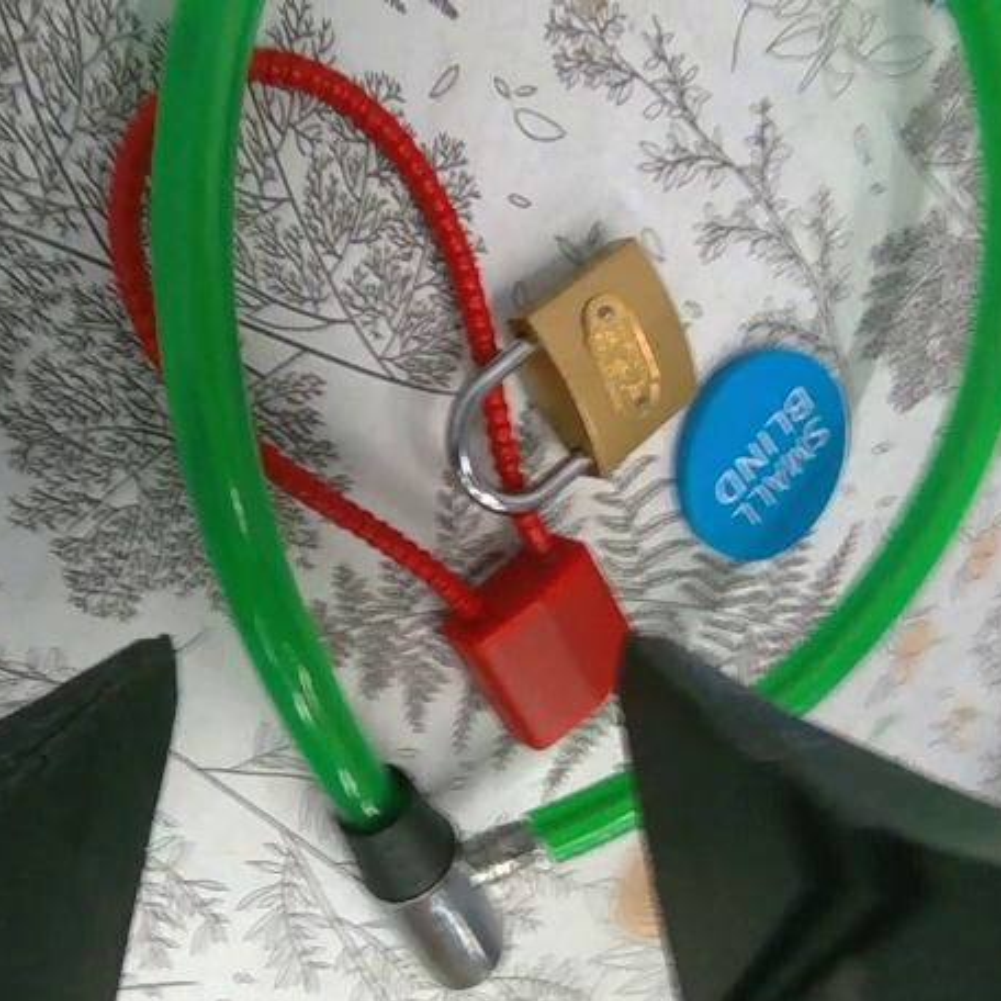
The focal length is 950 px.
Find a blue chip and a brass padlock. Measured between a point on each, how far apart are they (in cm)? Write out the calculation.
Blue chip: pixel (765, 457), depth ≈ 21.8 cm
Brass padlock: pixel (602, 363), depth ≈ 18.2 cm
Offset in the image plane ≈ 4.7 cm
Depth offset = 21.8 - 18.2 = 3.6 cm
Straight-line distance = sqrt(offset in the image plane^2 + depth offset^2) = sqrt(4.7^2 + 3.6^2) = 5.9 cm
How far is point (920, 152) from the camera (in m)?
0.222
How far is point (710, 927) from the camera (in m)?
0.108
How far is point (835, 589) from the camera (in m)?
0.250
